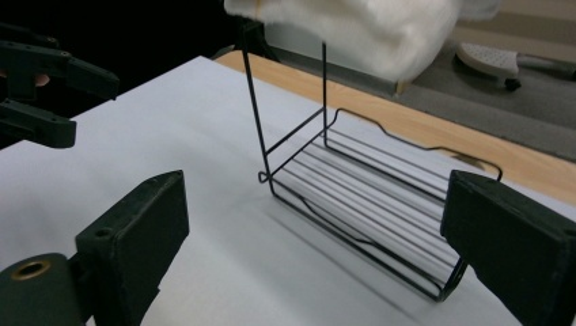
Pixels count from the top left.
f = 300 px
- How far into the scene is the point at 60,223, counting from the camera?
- 348 mm
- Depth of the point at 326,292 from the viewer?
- 264 mm
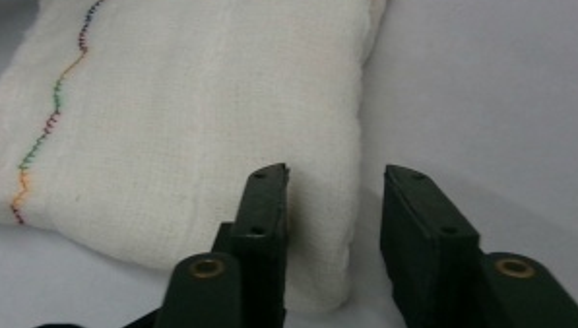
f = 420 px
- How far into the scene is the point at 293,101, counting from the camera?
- 105 mm
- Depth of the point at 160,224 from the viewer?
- 101 mm
